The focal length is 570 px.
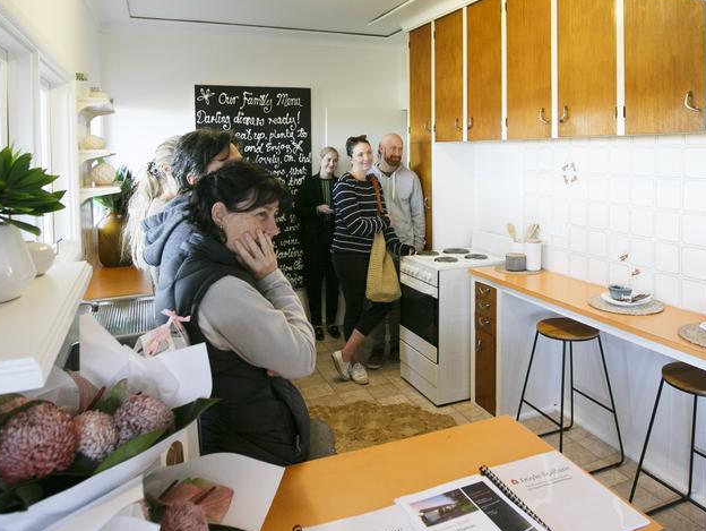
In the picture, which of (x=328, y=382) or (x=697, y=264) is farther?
(x=328, y=382)

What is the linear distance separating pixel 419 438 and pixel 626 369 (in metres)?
1.93

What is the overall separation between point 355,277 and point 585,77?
1.95 m

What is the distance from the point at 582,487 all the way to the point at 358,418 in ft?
7.55

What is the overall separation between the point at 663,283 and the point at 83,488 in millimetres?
2712

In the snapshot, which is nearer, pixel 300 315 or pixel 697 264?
pixel 300 315

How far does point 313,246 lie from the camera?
487 cm

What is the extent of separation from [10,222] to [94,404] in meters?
0.30

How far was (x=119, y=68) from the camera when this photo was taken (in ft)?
14.4

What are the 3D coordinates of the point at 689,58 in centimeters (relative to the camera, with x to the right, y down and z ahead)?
(125, -77, 213)

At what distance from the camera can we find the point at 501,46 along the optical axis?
3.22m

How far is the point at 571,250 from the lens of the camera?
3.23 metres

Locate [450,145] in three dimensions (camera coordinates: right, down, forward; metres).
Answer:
(0.69, -0.84, 4.02)

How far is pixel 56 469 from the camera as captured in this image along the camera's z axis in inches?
26.1

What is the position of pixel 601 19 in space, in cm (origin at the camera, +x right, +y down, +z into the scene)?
(109, -108, 253)

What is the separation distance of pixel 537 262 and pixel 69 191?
2583 millimetres

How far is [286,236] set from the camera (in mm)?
5030

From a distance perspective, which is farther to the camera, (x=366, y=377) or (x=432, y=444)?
(x=366, y=377)

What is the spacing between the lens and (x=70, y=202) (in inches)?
114

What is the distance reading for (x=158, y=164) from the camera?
2.77m

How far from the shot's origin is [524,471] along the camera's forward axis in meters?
1.33

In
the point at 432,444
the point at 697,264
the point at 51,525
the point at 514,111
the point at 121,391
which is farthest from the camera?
the point at 514,111

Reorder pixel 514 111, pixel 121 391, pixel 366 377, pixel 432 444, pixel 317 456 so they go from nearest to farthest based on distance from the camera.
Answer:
pixel 121 391
pixel 432 444
pixel 317 456
pixel 514 111
pixel 366 377
